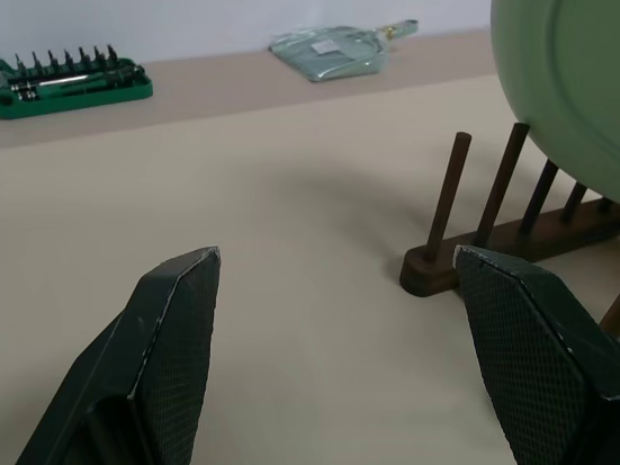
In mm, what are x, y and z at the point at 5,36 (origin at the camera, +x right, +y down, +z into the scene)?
(-334, -215, 468)

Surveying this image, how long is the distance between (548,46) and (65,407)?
21.7 centimetres

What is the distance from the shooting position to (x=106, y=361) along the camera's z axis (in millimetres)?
62

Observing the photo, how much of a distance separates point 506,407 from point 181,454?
5.7cm

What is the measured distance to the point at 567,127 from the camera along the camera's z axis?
208mm

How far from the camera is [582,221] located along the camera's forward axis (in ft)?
0.94

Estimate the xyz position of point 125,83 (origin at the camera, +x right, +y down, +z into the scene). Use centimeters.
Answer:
(-19.5, -15.7, 45.9)

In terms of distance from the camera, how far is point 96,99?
1.439ft

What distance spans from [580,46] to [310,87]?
35.7 cm

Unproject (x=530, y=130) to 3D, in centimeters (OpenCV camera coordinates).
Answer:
(11.1, -5.2, 22.5)

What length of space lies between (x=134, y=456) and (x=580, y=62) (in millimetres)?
218

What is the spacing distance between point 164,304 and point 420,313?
0.19 meters

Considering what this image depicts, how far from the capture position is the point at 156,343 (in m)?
0.06

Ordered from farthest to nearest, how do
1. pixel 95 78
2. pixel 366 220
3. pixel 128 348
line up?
pixel 95 78 → pixel 366 220 → pixel 128 348

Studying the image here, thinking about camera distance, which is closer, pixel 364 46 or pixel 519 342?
pixel 519 342

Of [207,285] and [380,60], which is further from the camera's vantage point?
[380,60]

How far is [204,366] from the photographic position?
87 mm

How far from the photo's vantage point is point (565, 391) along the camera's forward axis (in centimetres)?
6.4

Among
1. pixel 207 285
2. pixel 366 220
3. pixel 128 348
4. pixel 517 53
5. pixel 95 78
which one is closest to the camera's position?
pixel 128 348

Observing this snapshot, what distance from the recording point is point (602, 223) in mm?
288

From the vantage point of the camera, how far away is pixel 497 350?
0.275 feet

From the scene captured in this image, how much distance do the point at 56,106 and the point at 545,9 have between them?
0.42 m

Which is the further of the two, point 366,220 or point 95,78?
point 95,78
